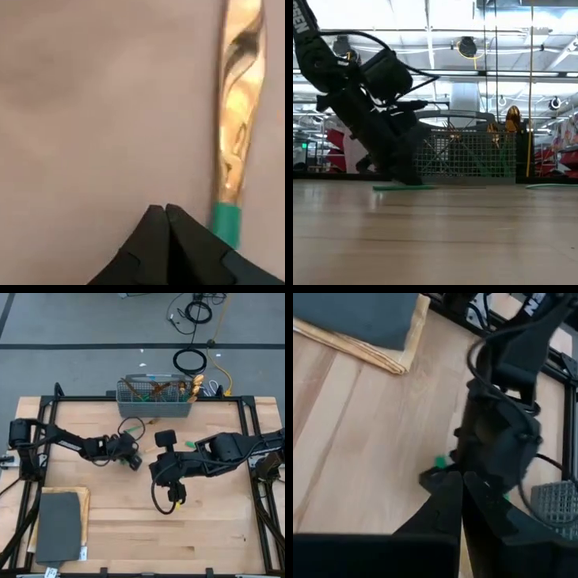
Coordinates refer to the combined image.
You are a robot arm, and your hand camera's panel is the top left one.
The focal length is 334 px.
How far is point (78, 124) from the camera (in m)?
0.129
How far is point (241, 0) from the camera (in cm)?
14.6
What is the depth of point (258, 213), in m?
0.128
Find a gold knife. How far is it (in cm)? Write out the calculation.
Position in the image: (237, 101)
Edge pixels: (217, 112), (256, 114)
Span in the image = √((256 − 217)² + (114 − 112)²) = 39 px
Real span ≈ 1.6 cm
Distance = focal length × real span / span in the image = 334 × 1.6 / 39 = 13.7 cm
